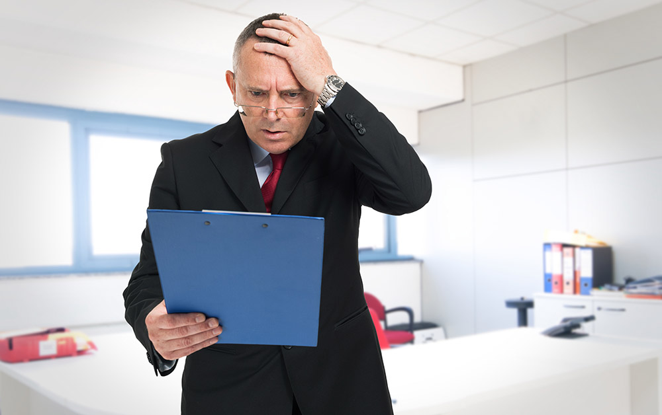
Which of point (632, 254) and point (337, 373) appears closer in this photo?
point (337, 373)

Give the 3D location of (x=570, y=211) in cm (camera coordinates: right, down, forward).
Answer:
(211, 3, 484)

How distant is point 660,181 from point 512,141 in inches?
56.3

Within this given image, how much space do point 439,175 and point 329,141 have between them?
17.0ft

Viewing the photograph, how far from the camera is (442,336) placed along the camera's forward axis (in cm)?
603

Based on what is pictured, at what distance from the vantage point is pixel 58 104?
4.16 meters

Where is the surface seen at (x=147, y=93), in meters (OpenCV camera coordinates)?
(-1.51, -0.94, 4.53)

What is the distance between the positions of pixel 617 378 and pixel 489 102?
366 cm

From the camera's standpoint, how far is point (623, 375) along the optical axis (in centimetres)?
248

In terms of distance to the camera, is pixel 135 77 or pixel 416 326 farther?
pixel 416 326

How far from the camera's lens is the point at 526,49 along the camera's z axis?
5.21 meters

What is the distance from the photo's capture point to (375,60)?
205 inches

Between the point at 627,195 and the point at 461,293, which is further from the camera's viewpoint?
the point at 461,293

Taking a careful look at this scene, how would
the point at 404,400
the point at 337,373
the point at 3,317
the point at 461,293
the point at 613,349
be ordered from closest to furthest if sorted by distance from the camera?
1. the point at 337,373
2. the point at 404,400
3. the point at 613,349
4. the point at 3,317
5. the point at 461,293

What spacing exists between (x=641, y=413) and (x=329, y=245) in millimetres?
2151

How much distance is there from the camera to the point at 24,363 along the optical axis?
7.31 feet

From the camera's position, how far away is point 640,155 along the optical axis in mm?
4352

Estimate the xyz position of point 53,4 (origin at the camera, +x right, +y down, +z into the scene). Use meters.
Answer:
(-1.81, -1.33, 3.59)

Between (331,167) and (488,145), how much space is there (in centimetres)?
478

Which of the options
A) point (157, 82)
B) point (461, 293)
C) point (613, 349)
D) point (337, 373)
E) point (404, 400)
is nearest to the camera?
point (337, 373)

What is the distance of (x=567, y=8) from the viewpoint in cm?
431

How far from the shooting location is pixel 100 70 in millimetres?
4316

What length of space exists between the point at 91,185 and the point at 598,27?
4.39 m
